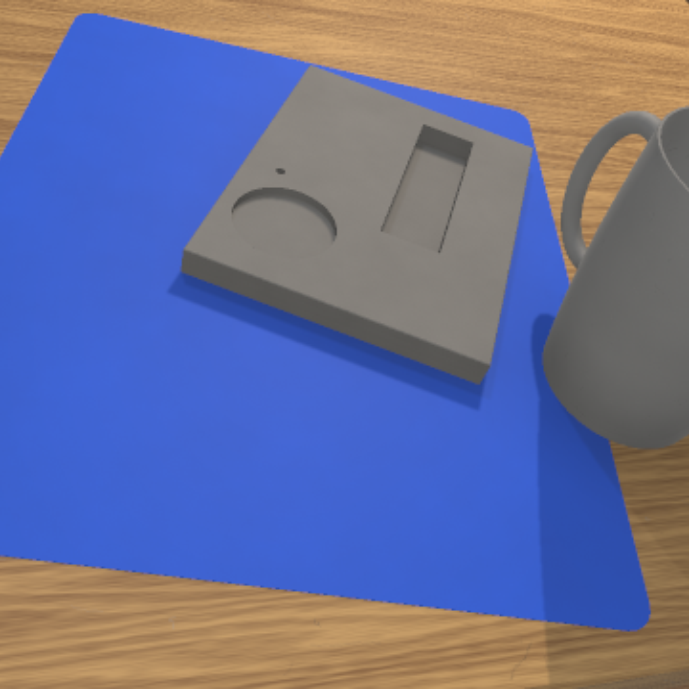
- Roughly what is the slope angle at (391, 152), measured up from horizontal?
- 0 degrees.
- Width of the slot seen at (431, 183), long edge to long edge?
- 0.032 m.
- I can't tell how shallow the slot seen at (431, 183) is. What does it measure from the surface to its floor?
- 0.011 m.
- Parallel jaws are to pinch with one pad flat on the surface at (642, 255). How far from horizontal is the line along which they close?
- 2 degrees.
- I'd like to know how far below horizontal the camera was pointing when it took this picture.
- 47 degrees.
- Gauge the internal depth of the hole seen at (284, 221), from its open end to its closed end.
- 0.005 m.
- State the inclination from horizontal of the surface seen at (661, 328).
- 87 degrees.
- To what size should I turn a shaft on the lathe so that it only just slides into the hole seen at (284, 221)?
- 0.052 m.
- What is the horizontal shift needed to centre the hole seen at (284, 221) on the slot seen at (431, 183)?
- 0.095 m.
